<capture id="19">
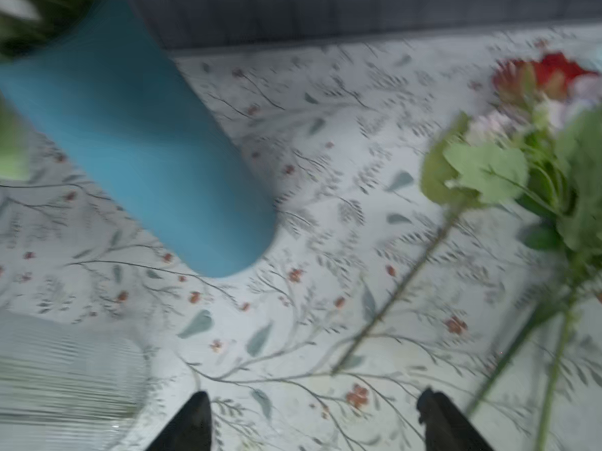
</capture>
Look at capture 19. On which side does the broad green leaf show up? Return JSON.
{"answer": "right"}

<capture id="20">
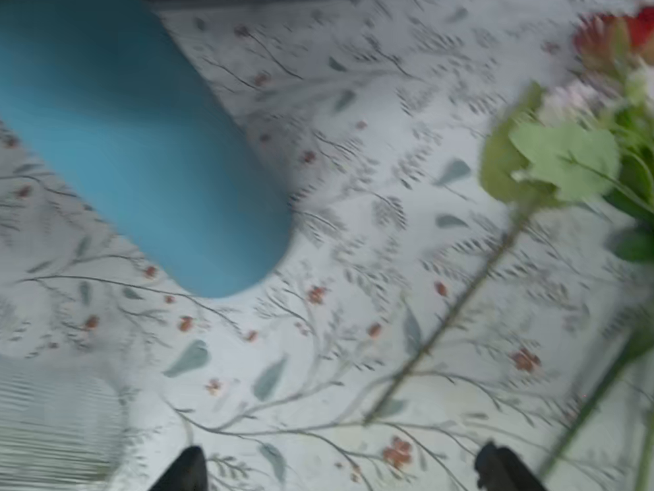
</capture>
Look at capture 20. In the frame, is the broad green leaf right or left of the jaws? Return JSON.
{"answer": "right"}

